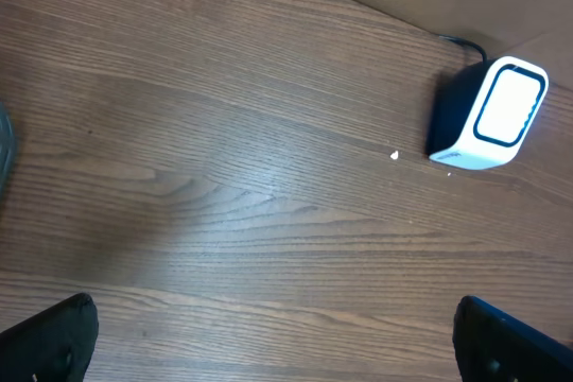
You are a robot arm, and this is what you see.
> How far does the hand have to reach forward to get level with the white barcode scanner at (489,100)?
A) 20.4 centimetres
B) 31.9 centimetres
B
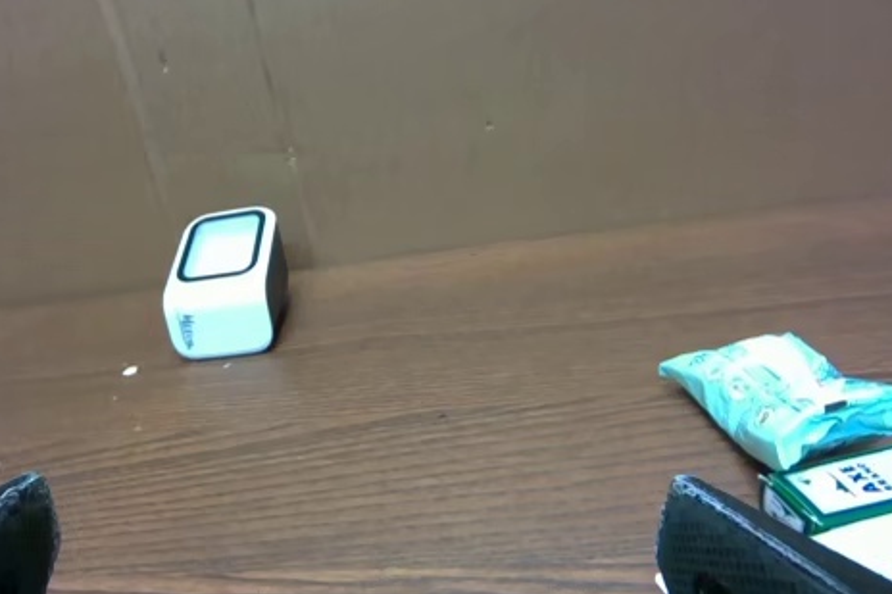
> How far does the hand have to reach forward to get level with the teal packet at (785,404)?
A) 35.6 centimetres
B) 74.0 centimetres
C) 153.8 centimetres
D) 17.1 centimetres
D
